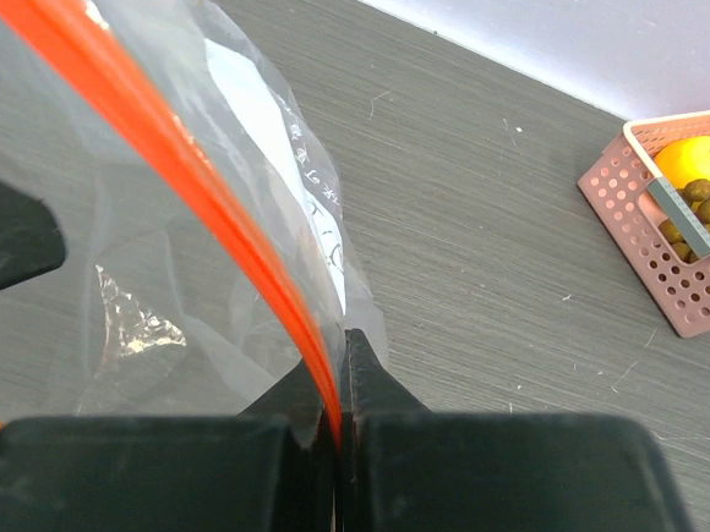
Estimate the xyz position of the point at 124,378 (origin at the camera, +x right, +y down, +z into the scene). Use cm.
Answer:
(-14.8, 7.2, 30.2)

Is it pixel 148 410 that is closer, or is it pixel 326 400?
pixel 326 400

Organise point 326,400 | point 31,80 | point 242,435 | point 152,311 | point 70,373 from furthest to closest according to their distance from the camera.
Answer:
1. point 31,80
2. point 152,311
3. point 70,373
4. point 326,400
5. point 242,435

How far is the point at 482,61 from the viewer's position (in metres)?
0.593

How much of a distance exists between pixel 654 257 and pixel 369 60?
1.162 feet

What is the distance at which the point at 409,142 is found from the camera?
19.09 inches

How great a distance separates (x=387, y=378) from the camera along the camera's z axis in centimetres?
10.0

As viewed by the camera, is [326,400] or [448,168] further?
[448,168]

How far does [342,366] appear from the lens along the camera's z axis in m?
0.109

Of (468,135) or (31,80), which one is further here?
(468,135)

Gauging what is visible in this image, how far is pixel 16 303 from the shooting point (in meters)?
0.303

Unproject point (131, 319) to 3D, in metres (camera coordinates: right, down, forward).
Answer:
(-0.151, 0.036, 0.321)

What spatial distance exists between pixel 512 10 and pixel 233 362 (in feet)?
1.719

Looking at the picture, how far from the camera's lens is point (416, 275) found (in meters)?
0.407

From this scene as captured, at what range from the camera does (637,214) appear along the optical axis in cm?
46.9

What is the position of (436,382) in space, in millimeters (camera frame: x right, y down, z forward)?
(62, 88, 364)

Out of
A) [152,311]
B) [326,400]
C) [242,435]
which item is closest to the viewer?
[242,435]

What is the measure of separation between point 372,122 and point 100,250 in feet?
0.913

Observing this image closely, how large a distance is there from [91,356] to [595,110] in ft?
2.037

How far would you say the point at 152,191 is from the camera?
1.209ft

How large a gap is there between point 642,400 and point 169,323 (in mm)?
394

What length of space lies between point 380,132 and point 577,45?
0.306m

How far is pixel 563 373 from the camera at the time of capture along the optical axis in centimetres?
40.2
